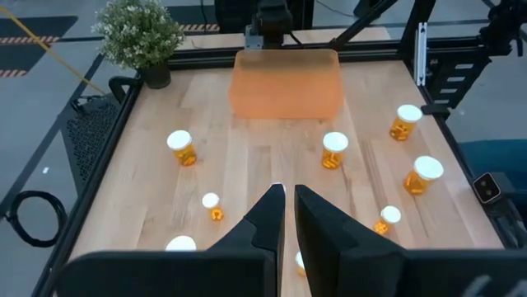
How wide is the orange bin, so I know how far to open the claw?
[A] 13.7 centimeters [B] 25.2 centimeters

B

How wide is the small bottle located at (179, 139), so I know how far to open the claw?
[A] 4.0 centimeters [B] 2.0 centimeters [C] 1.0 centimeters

A

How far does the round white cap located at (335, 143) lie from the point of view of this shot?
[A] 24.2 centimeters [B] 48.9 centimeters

B

